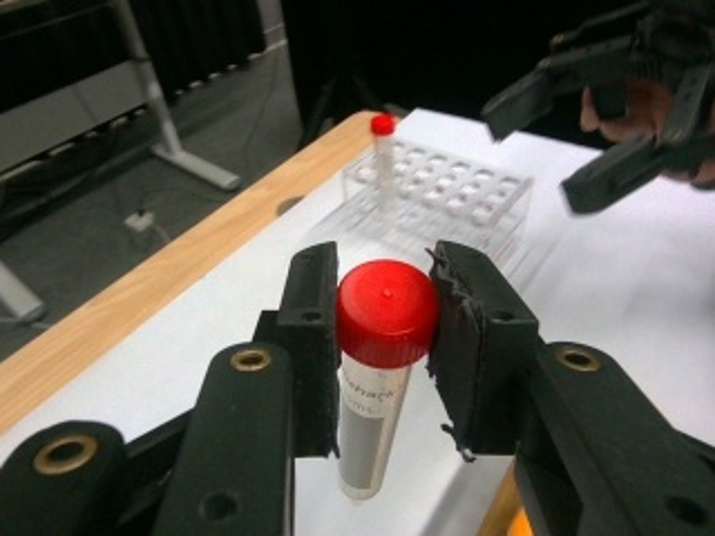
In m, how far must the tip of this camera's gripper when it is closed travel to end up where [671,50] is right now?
0.227

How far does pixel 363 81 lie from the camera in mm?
1616

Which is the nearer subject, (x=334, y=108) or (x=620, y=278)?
(x=620, y=278)

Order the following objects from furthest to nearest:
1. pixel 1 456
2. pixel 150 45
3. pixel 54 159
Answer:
pixel 150 45
pixel 54 159
pixel 1 456

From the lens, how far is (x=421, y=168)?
18.00 inches

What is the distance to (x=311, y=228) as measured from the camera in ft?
1.687

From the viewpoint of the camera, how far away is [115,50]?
198.6cm

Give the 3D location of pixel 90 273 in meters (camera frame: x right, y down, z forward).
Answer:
(-0.828, 0.017, 1.469)

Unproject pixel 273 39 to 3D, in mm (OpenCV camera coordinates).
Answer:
(-491, -1338, 2812)

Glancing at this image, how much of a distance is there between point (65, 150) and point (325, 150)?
6.072 ft

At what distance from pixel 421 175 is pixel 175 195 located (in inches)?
58.62

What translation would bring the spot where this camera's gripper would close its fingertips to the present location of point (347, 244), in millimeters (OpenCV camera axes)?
(-16, -31, 377)

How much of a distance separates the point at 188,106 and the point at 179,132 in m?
0.275

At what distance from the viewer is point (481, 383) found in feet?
0.246

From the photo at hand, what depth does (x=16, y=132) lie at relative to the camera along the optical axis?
4.838 feet

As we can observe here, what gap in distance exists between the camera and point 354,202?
1.647ft

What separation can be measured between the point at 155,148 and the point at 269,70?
2.934 ft

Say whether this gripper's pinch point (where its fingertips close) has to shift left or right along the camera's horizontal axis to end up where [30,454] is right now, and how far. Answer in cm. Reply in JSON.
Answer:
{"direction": "left", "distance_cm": 4.1}

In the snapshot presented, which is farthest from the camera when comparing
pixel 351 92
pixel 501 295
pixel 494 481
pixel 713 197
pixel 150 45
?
pixel 150 45

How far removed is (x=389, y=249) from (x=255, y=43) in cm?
257.0

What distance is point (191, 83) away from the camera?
2.404m

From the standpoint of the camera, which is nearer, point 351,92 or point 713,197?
point 713,197

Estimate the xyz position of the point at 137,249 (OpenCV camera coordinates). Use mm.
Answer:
(-710, -61, 1535)

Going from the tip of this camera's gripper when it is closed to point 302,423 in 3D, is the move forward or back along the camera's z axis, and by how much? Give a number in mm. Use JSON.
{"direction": "back", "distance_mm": 38}

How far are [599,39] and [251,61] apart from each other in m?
2.685

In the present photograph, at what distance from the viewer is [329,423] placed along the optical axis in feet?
0.250

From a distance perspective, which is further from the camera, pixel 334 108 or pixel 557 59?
pixel 334 108
